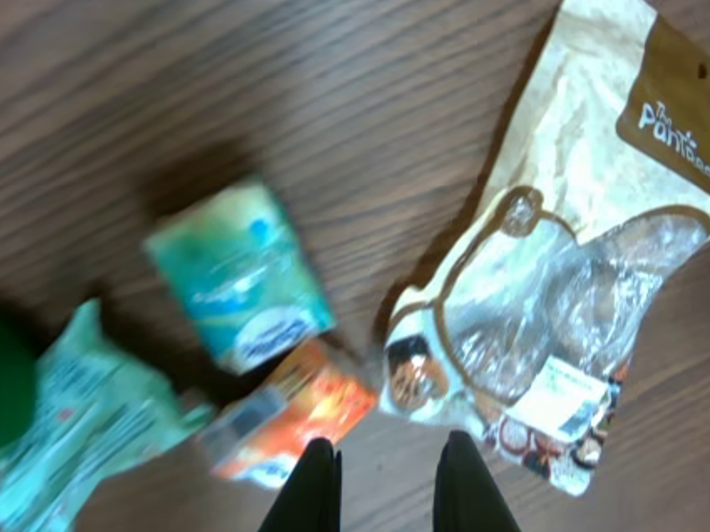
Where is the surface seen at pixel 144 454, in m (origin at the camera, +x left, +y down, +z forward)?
(0.092, 0.083, 0.241)

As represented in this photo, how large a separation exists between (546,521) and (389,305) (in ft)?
0.63

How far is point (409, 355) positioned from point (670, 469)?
0.706ft

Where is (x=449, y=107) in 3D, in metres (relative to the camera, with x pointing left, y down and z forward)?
(-0.043, -0.071, 0.244)

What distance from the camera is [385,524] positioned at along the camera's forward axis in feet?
1.05

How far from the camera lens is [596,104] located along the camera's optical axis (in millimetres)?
228

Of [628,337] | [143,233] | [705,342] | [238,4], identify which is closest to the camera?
[238,4]

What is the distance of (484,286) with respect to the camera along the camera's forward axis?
0.823ft

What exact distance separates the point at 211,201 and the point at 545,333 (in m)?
0.17

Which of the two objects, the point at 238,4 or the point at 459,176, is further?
the point at 459,176

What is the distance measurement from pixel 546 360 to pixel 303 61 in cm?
17.7

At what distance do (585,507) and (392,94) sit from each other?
28.7cm

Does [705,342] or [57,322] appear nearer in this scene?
[57,322]

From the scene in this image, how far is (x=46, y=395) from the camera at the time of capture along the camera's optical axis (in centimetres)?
23.1

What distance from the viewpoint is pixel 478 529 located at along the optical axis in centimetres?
6.0

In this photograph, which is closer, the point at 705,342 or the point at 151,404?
the point at 151,404

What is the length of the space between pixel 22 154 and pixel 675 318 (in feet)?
1.10

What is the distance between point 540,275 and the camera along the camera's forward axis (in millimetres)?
252

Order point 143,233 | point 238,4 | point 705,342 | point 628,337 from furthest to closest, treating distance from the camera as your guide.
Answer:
point 705,342 > point 628,337 > point 143,233 > point 238,4

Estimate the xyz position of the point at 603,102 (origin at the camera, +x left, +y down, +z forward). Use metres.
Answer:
(-0.106, -0.070, 0.229)

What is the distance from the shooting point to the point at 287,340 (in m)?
0.24

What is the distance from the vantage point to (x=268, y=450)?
0.24 m

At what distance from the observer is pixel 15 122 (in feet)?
0.72
